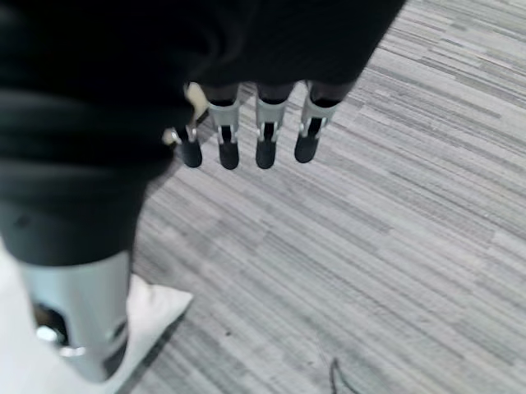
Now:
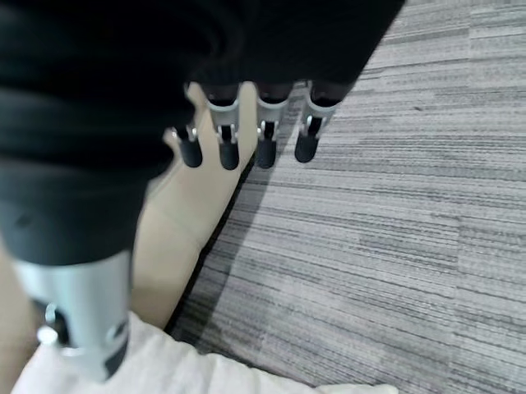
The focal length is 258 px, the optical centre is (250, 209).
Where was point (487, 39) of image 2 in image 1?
[367, 119]
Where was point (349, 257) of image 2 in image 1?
[207, 227]
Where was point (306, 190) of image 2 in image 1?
[207, 176]
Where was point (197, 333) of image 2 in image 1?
hidden
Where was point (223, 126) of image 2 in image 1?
on the gripper
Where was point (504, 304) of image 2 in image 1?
[261, 274]
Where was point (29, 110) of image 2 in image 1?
on the gripper
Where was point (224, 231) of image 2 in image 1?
hidden
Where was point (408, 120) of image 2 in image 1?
[288, 155]
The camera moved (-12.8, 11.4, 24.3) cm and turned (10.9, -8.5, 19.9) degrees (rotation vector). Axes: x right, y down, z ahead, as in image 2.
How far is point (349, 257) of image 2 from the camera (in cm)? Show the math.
Match in image 1: (207, 227)
Lens distortion: small
Without the rotation = (207, 227) rotated by (-10.9, 8.5, -19.9) degrees = (262, 284)
Parallax in x = 262 − 349 = -87 px
Pixels from centre = 262 − 250 = 12 px
Depth = (focal length × move right − pixels from centre × move ahead) ÷ parallax = (258 × (-12.8) − 12 × 24.3) ÷ (-87) = (-3302.4 − 291.6) ÷ (-87) = -3594 ÷ (-87) = 41.3 cm
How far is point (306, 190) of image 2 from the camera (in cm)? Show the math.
Match in image 1: (207, 176)
Lens distortion: small
Without the rotation = (207, 176) rotated by (-10.9, 8.5, -19.9) degrees = (245, 234)
Parallax in x = 245 − 306 = -61 px
Pixels from centre = 245 − 250 = -5 px
Depth = (focal length × move right − pixels from centre × move ahead) ÷ parallax = (258 × (-12.8) − (-5) × 24.3) ÷ (-61) = (-3302.4 − (-121.5)) ÷ (-61) = -3180.9 ÷ (-61) = 52.1 cm
